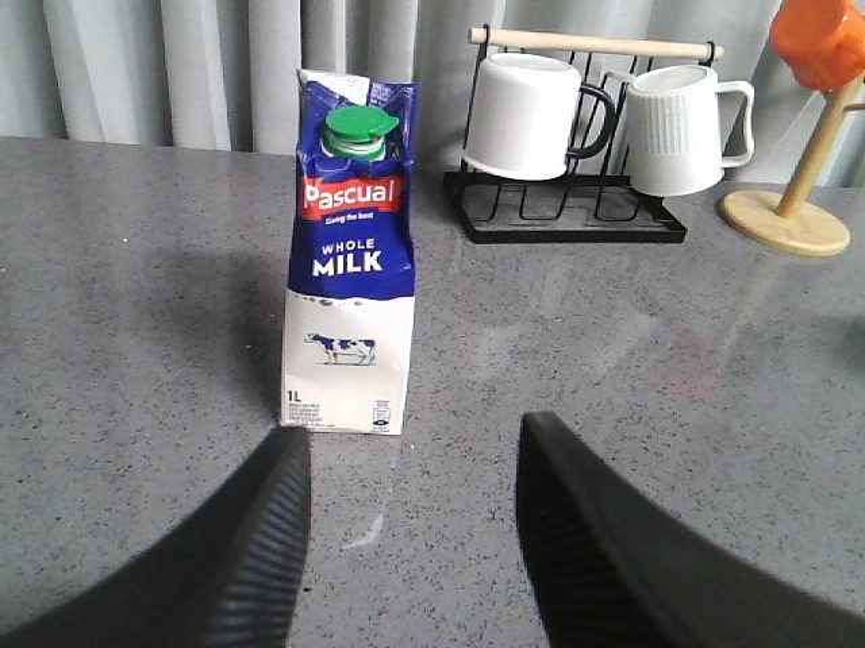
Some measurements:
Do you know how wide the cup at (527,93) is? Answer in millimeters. 124 millimeters.
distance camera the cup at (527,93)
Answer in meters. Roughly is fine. 0.54 meters.
